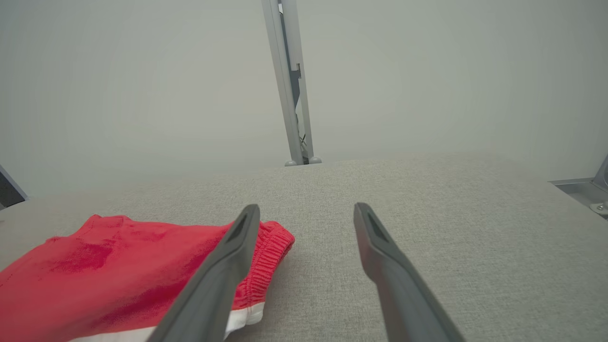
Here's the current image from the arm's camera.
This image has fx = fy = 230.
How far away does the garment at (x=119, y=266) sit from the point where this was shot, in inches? 9.6 inches
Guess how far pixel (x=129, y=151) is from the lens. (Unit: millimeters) 704 millimeters
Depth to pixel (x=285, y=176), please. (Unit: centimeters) 38.8 centimeters
